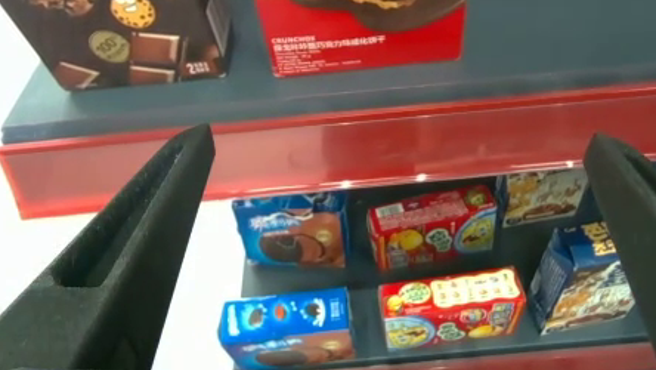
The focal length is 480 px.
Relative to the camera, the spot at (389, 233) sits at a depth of 507 mm.
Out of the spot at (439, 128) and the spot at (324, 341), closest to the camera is the spot at (439, 128).
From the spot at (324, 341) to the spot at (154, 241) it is 379 mm.
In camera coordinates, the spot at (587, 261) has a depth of 391 mm.
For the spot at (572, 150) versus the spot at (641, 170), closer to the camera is the spot at (641, 170).
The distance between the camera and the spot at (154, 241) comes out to 95 mm.
